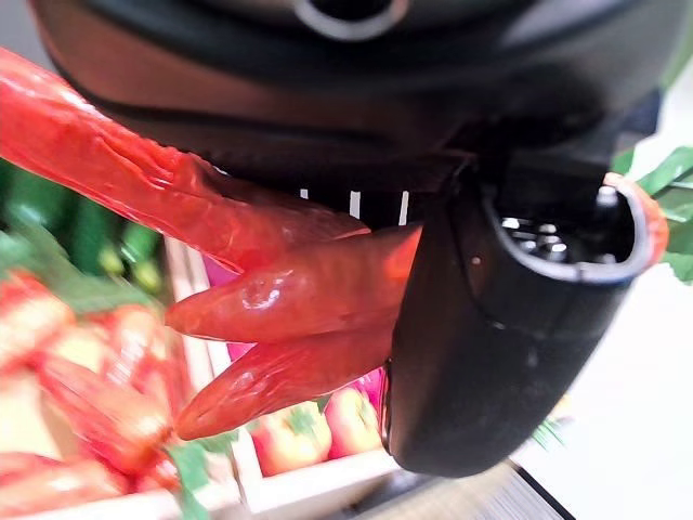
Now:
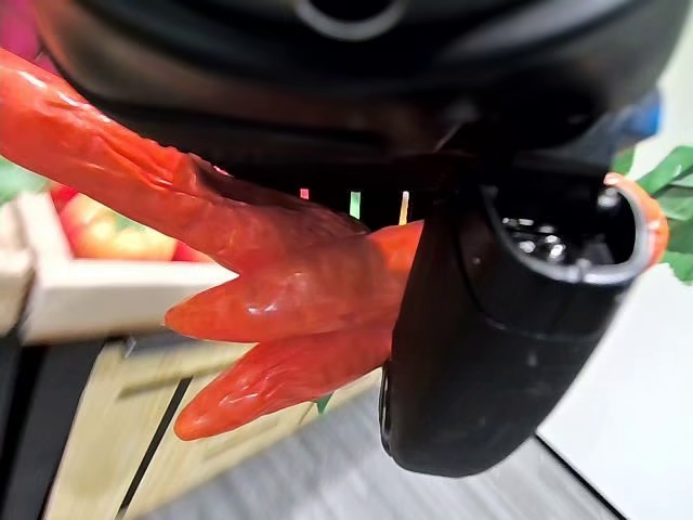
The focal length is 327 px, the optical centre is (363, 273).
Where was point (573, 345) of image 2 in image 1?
on the gripper
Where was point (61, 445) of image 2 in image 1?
out of view
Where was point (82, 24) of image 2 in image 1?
on the gripper
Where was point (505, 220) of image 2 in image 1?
on the gripper
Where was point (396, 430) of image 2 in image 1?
on the gripper
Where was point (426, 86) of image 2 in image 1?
on the gripper
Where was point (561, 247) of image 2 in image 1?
on the gripper
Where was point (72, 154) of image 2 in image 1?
moved
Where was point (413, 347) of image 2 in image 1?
on the gripper
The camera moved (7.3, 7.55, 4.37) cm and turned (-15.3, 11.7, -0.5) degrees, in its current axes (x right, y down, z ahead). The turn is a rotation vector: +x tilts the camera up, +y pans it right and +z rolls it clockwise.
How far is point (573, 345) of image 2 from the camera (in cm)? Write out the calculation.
Match in image 1: it moves with the camera, so can't triangulate
Estimated depth ≈ 5.0 cm
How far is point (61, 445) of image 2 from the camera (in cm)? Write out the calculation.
Match in image 1: out of view, so can't triangulate
Estimated depth ≈ 30.6 cm
